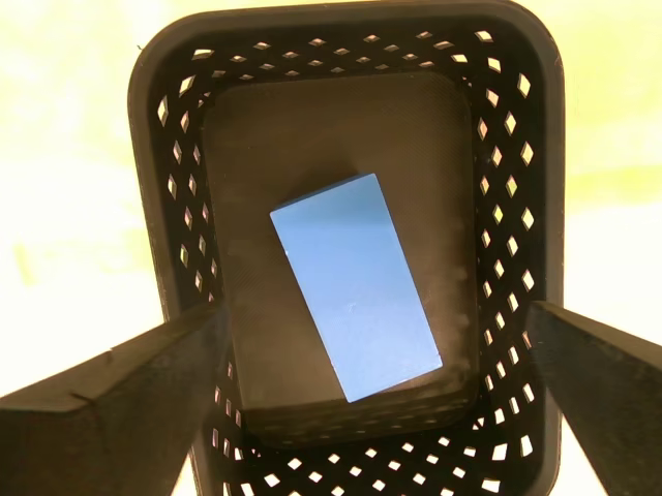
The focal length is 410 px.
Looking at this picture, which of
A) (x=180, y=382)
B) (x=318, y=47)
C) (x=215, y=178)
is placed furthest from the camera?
(x=215, y=178)

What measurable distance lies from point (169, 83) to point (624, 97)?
202mm

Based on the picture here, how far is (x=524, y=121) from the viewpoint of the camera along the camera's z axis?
0.477ft

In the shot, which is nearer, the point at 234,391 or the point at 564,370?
the point at 564,370

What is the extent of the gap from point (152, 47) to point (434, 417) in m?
0.202

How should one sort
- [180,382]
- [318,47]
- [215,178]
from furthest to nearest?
[215,178], [318,47], [180,382]

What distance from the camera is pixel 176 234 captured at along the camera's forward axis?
13.8 centimetres

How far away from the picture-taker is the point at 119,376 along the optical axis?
0.064m

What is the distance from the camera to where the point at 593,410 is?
8.2cm

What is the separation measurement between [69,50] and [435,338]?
207mm

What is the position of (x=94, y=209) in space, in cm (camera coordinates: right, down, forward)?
(-10.8, -1.9, 17.8)

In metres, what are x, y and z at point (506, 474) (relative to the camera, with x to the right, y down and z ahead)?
(0.072, 0.096, 0.173)

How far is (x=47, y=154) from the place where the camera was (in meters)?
0.172

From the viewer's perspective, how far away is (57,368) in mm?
189

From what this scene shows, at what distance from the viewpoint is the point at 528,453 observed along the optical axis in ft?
0.551

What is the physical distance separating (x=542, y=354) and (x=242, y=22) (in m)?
0.124

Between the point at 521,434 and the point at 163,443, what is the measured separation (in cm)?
15.4

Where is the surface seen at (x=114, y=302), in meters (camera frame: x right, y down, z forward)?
(-0.104, 0.023, 0.186)

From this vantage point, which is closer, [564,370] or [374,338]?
[564,370]

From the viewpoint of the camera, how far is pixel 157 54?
118 millimetres

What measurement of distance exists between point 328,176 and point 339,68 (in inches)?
1.77

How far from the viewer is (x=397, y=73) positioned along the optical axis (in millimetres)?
177

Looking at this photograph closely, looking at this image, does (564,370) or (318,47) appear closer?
(564,370)
